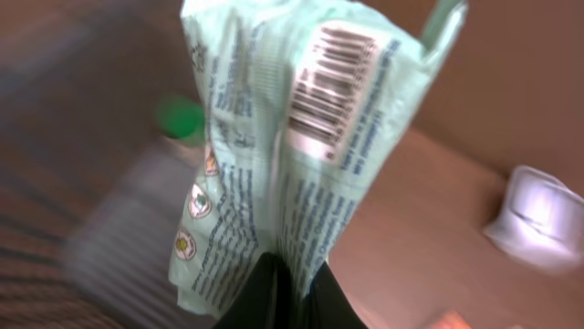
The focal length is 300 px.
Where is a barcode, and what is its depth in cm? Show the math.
Pixel: (333, 71)
Endpoints: (296, 79), (356, 100)
Size in pixels = √((356 − 296)² + (100 − 79)²) = 64 px
True size ≈ 1.6 cm
Distance = focal length × true size ÷ size in pixels = 300 × 1.6 ÷ 64 = 7.5 cm
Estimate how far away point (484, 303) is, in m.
0.48
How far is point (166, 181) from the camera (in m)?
0.47
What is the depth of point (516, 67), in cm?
46.2
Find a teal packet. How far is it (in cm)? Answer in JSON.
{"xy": [315, 76], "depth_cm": 7.6}
